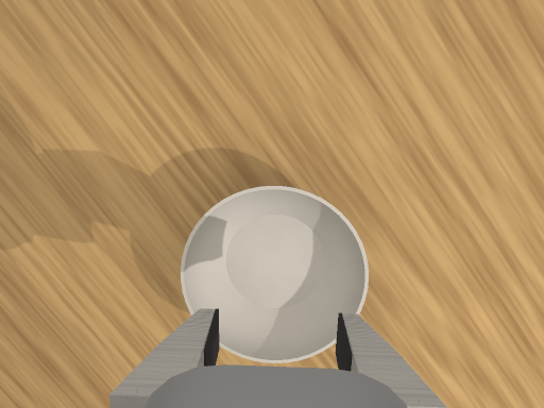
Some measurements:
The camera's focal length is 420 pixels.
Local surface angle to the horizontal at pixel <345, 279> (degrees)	48
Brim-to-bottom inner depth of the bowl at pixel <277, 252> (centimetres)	2
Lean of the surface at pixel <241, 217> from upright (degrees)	52
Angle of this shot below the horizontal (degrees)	78
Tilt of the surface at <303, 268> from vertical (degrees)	90
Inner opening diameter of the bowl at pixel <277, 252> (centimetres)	8
